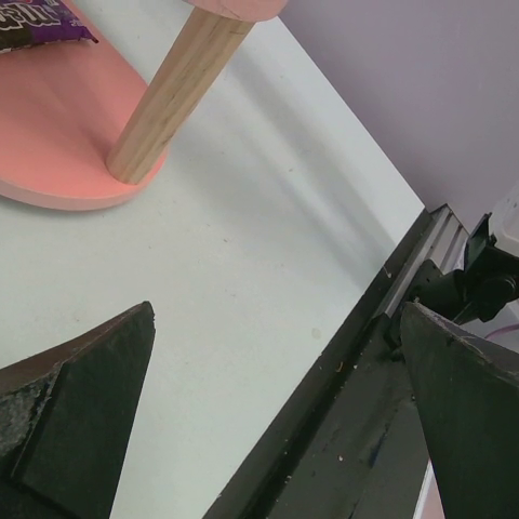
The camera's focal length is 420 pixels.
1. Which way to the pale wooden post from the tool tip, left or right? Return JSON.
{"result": "left"}
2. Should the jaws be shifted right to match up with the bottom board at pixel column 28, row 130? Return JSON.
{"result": false}
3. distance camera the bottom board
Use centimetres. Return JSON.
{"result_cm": 27.2}
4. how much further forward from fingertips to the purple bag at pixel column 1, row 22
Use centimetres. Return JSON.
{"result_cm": 21.9}
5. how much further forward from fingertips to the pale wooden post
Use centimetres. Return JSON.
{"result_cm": 15.2}
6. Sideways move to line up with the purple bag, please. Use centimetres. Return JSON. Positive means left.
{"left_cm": 18.2}
